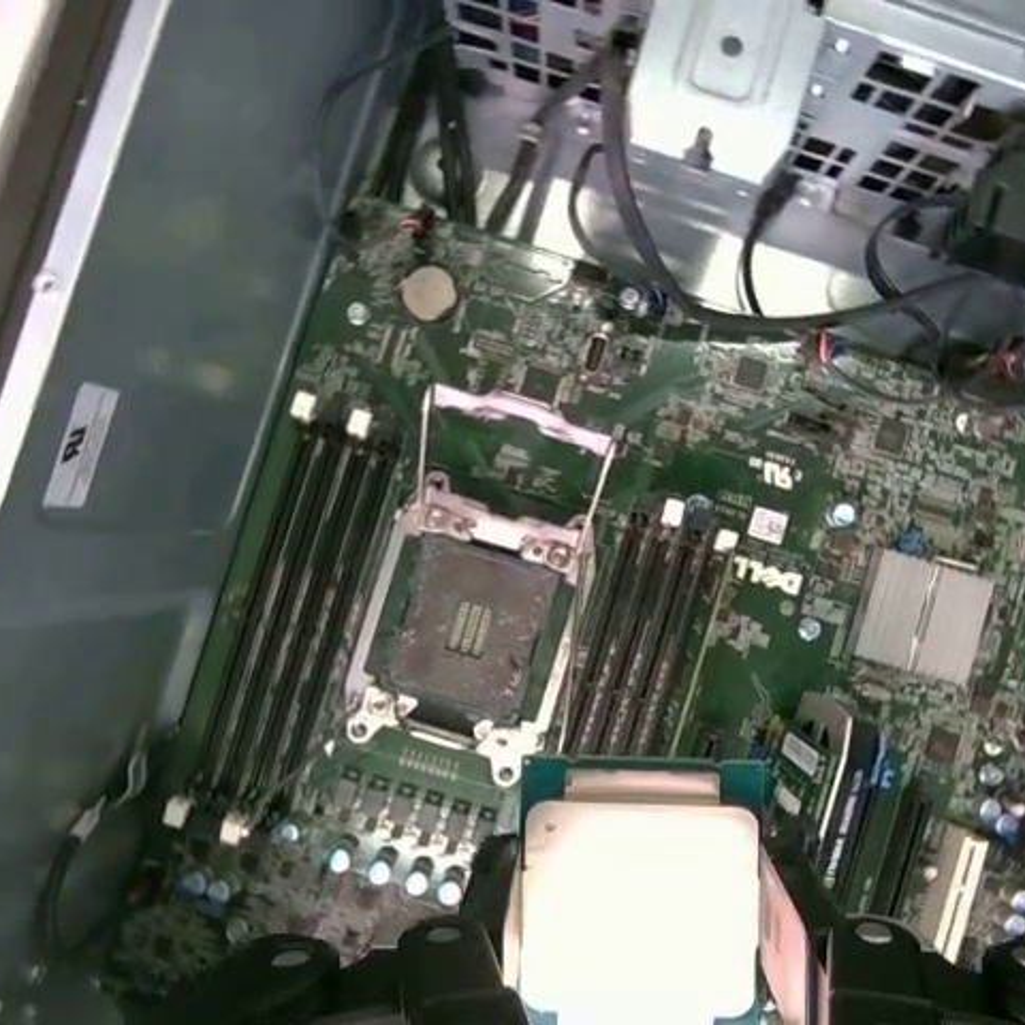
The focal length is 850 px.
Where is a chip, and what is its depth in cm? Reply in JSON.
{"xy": [479, 603], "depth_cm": 31.0}
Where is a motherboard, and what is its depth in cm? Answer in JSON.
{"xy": [560, 522], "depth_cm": 31.5}
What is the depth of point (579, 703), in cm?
31.1
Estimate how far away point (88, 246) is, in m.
0.163
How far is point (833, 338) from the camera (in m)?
0.302
